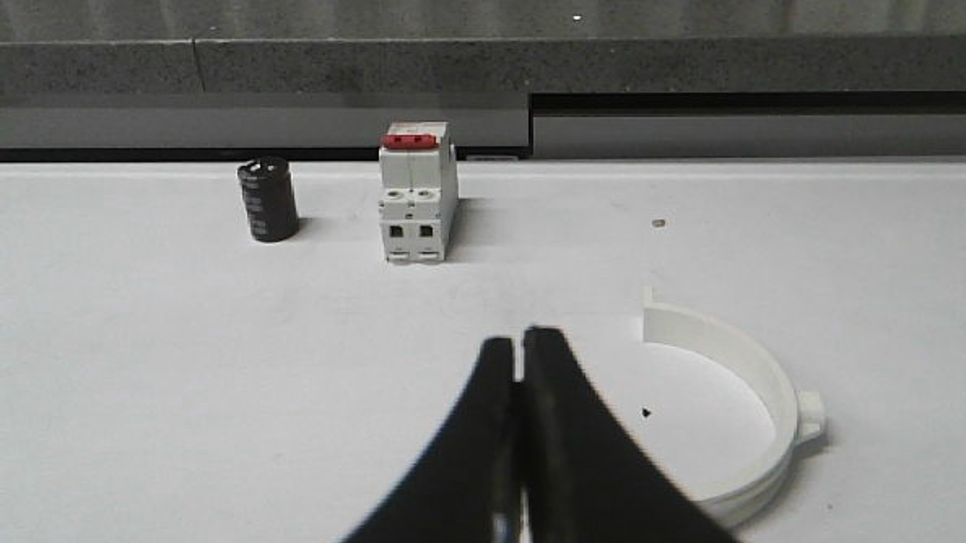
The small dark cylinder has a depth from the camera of 48 cm.
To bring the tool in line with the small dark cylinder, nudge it left.
